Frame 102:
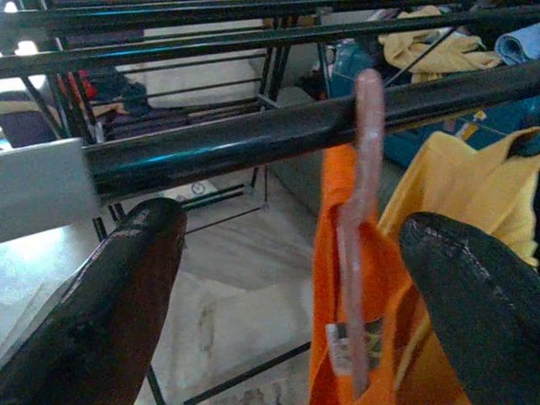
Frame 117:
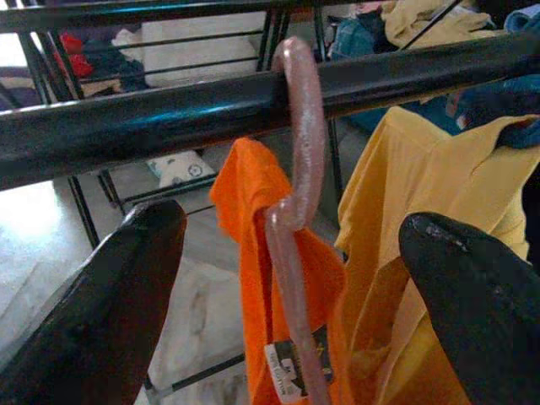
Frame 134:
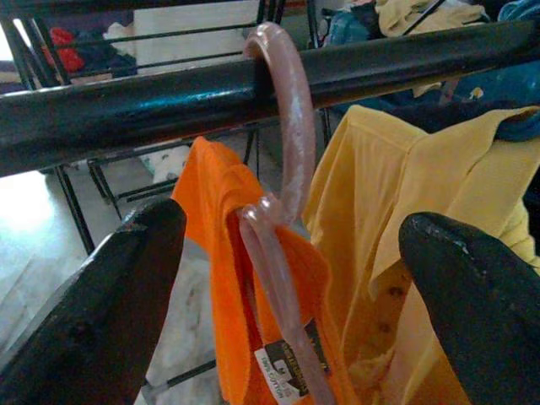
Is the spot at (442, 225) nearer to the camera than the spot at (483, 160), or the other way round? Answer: The spot at (442, 225)
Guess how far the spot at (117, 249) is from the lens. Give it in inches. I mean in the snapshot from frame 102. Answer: 2.8 inches
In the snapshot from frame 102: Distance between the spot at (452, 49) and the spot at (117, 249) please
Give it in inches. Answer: 33.8 inches
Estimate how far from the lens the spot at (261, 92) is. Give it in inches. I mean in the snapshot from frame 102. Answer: 40.8 inches
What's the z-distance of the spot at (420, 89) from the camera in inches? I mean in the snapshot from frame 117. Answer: 4.9 inches
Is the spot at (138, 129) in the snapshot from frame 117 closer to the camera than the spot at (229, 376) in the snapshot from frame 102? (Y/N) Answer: Y
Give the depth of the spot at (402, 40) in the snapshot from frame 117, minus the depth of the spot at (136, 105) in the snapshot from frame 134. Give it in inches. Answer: 26.6 inches
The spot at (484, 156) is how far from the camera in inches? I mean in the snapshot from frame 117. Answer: 7.6 inches
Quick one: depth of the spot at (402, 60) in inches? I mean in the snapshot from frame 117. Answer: 4.8 inches
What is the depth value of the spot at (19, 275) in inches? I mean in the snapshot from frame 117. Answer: 43.3 inches
